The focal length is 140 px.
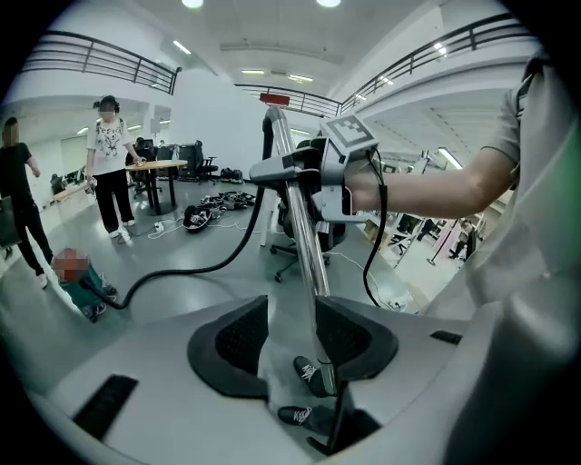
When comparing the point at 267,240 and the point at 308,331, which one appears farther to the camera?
the point at 267,240

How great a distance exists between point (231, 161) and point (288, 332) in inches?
170.78

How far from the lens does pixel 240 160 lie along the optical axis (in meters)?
3.712

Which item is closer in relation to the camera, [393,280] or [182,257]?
[182,257]

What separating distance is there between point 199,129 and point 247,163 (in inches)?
70.74

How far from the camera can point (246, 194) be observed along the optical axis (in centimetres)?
260.2

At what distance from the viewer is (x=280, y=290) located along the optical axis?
3.597 ft

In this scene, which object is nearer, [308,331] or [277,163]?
[277,163]

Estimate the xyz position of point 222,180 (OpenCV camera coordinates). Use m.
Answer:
(-2.029, -1.490, 3.738)

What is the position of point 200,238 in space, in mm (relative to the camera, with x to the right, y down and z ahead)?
(-1057, 99, 1435)

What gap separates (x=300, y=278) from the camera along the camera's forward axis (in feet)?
4.123

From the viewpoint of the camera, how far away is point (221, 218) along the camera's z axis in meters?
1.925

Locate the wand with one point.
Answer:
(304, 239)

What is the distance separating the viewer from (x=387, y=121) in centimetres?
250.6

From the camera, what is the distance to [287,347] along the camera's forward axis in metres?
0.710

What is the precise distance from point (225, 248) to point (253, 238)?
375mm

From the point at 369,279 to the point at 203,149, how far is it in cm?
491.2

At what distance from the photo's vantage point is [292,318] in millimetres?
896
